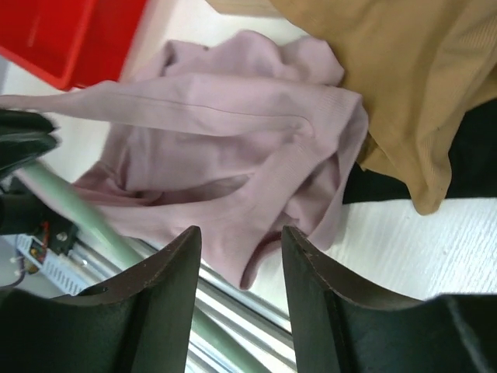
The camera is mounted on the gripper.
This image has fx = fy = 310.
L/R offset from the gripper to the black garment at pixel (474, 149) - right 6.7 in
the black garment at pixel (474, 149) ahead of fingertips along the gripper's pointing direction - 3.3 in
